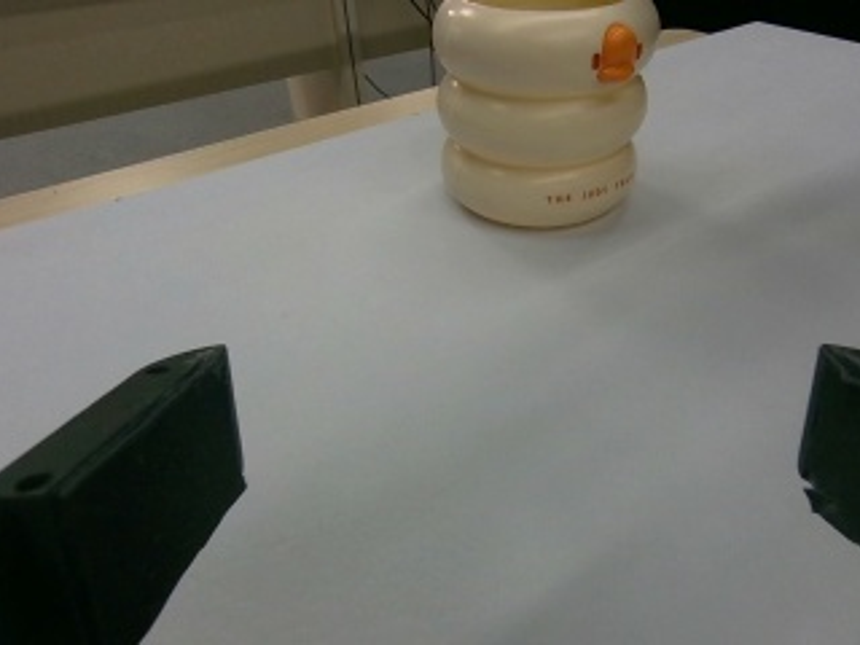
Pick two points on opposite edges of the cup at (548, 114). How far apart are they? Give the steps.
Real size ≈ 9.8 cm
Endpoints: (439, 114), (643, 114)
Size in pixels = 643 - 439 = 204 px
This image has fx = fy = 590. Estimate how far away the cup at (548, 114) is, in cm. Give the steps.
Depth = focal length · real size / size in pixels = 590 · 9.8 / 204 = 28.3 cm
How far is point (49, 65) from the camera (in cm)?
130.2
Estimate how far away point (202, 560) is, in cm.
16.9
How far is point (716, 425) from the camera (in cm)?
20.5
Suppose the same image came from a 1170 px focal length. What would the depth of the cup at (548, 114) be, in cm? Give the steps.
Depth = focal length · real size / size in pixels = 1170 · 9.8 / 204 = 56.2 cm
